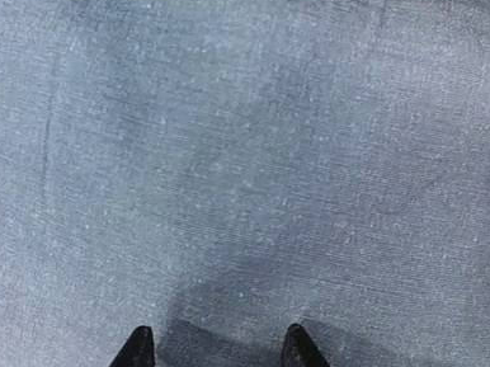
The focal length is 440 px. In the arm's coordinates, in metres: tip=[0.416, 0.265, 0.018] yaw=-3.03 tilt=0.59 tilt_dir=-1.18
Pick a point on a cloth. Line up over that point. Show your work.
Cloth: at (170, 81)
Where the gripper would land: (222, 337)
Error right in the picture ≈ -0.012 m
Error up in the picture ≈ 0.064 m
Picture right, in the arm's axes = (cos(yaw), sin(yaw)) = (cos(-3.03), sin(-3.03)) = (-0.994, -0.111)
Picture up, in the arm's axes = (-sin(yaw), cos(yaw)) = (0.111, -0.994)
Move = error right × picture right + error up × picture up = -0.012 × (-0.994, -0.111) + 0.064 × (0.111, -0.994) = (0.019, -0.062) m
Goal = tip + move = (0.416, 0.265) + (0.019, -0.062) = (0.435, 0.203) m
Distance to move = √(0.019² + (-0.062)²) = 0.065 m
Lined up already (within 0.02 m)? 0.065 ≥ 0.02, so no
